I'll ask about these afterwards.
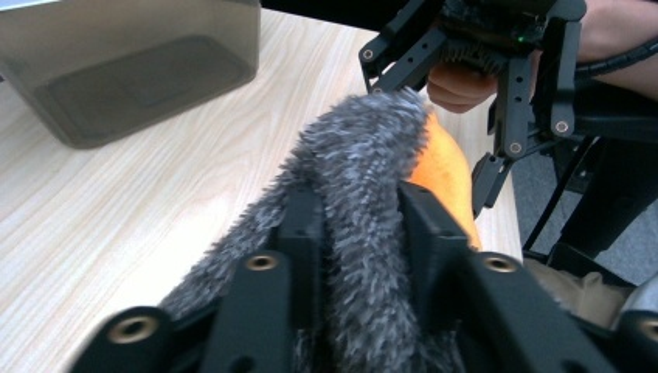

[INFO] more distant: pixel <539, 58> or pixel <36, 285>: Pixel <36, 285>.
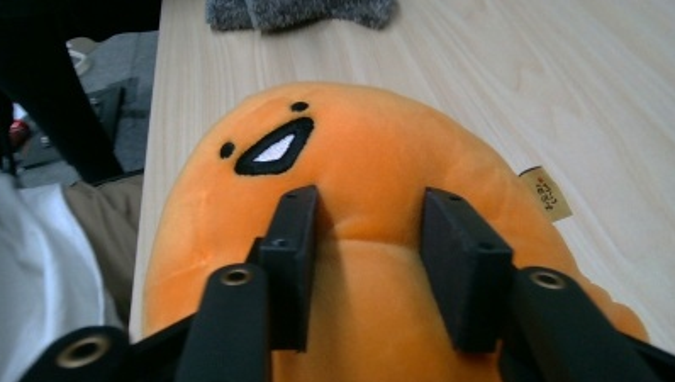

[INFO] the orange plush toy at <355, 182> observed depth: 10.5 centimeters.
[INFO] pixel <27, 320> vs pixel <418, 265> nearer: Pixel <418, 265>.
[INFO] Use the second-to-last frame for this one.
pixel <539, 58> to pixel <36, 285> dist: 31.6 centimeters.
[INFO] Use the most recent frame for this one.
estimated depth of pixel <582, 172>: 19.1 centimeters.
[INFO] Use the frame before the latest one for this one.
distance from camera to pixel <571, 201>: 116.6 centimeters.
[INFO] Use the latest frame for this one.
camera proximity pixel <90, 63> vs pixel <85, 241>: Pixel <85, 241>.
